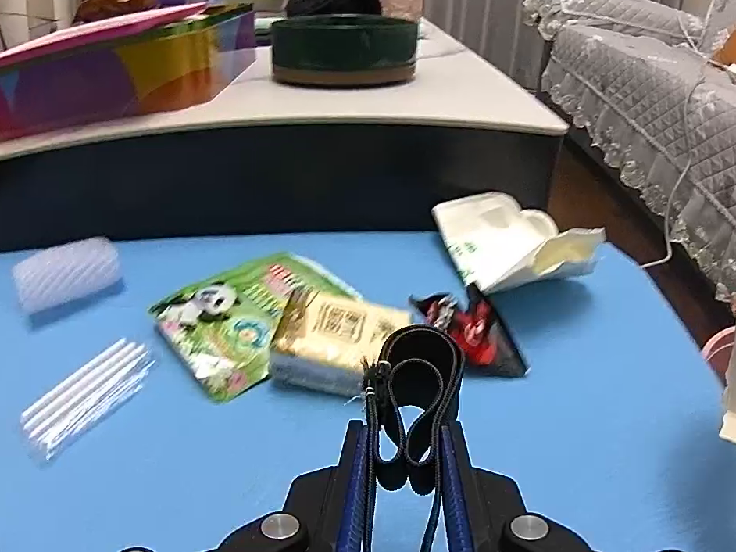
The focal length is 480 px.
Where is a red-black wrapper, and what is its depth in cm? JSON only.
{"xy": [477, 329], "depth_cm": 27.8}
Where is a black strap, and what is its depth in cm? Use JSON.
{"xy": [416, 371], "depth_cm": 12.8}
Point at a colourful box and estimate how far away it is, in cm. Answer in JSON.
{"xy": [156, 61], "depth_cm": 30.5}
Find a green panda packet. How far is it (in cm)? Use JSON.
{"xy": [217, 322], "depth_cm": 27.7}
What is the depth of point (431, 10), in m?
1.816
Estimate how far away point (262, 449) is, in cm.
23.0
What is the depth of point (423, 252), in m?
0.367
